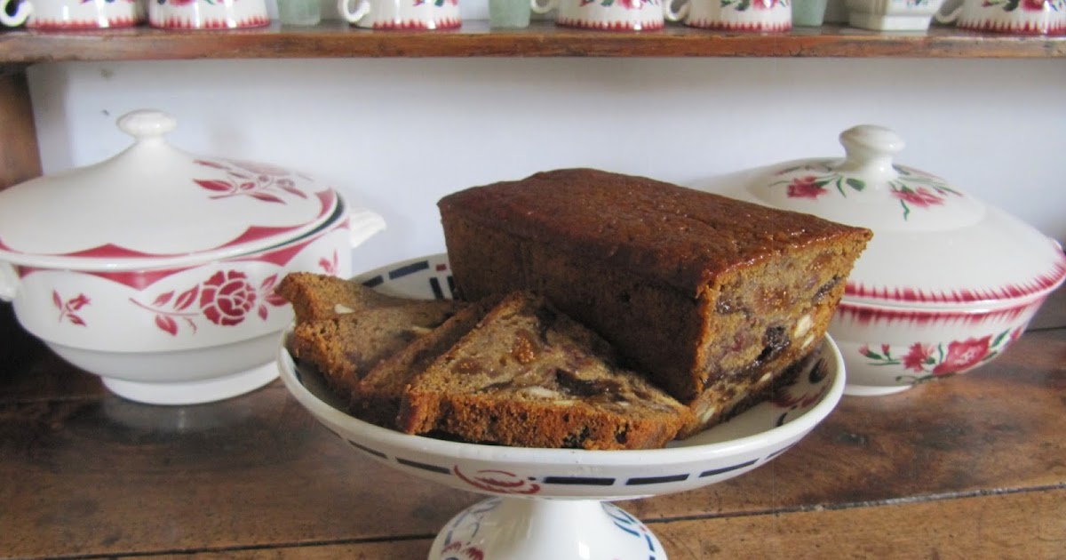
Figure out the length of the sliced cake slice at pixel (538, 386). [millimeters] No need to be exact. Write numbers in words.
One hundred three millimetres.
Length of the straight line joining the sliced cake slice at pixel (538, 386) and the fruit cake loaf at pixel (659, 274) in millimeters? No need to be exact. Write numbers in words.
Sixty-seven millimetres.
